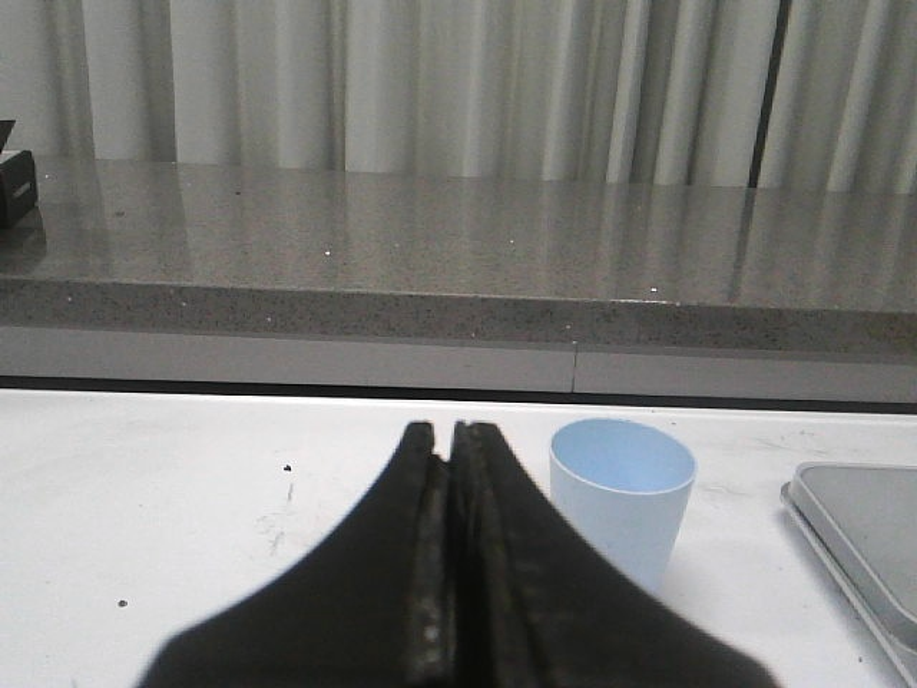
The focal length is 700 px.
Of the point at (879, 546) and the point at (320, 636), the point at (320, 636) is higher.
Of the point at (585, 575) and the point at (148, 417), the point at (148, 417) is lower.
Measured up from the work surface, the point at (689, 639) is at 22cm.
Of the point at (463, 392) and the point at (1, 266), the point at (463, 392) is lower.
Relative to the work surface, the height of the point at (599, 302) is 9cm.
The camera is 27cm above the work surface.
